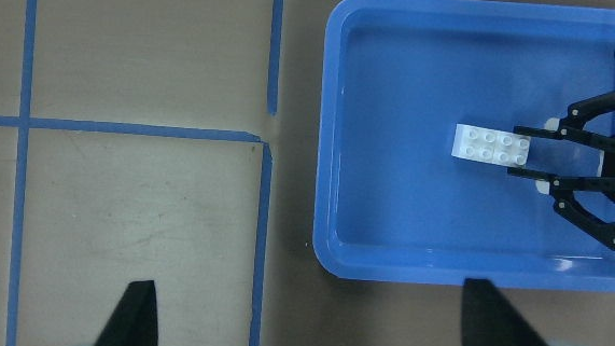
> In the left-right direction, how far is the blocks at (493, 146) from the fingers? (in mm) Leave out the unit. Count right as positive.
196
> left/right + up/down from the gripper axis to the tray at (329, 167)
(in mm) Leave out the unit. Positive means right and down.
37, 35
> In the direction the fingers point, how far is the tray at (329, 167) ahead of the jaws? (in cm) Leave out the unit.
30
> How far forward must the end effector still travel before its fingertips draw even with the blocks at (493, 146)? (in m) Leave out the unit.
0.32
